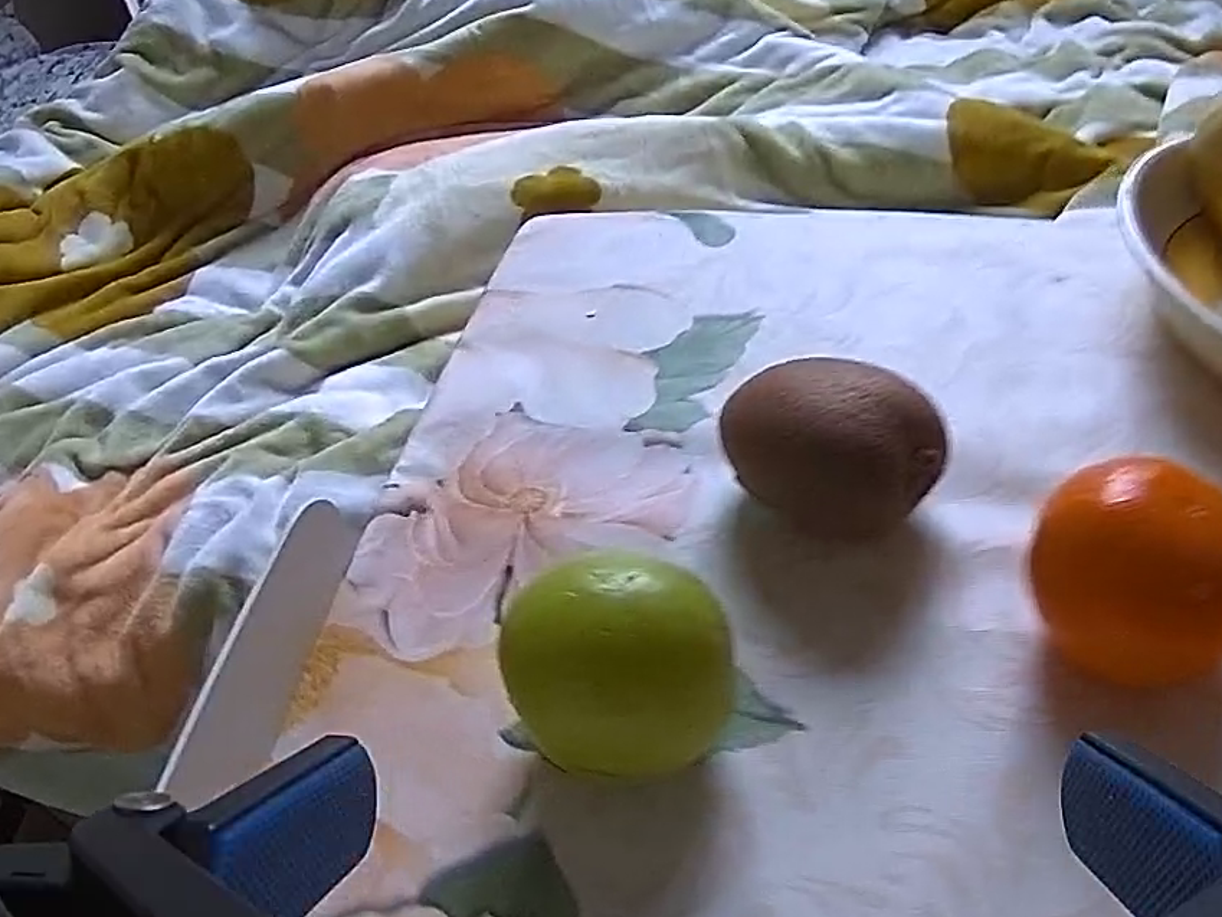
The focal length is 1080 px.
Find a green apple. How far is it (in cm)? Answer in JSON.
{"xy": [616, 662], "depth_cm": 21.6}
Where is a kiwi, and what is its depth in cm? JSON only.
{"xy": [834, 445], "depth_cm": 26.6}
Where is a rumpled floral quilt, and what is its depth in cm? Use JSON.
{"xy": [143, 244], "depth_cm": 82.0}
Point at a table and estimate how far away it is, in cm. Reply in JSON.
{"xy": [861, 304], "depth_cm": 36.9}
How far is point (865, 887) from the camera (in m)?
0.216
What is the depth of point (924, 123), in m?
0.766
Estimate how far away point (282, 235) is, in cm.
83.9
